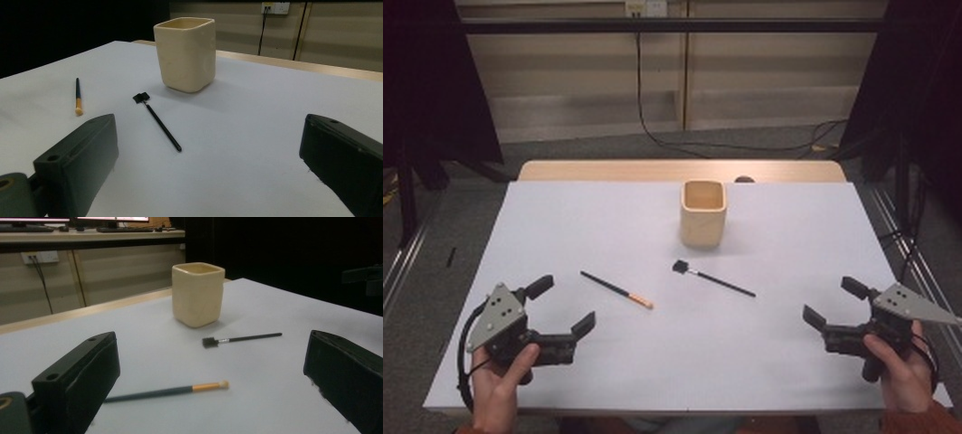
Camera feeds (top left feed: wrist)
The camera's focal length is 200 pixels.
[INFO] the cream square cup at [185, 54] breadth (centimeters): 9.8
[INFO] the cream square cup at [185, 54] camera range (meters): 0.299
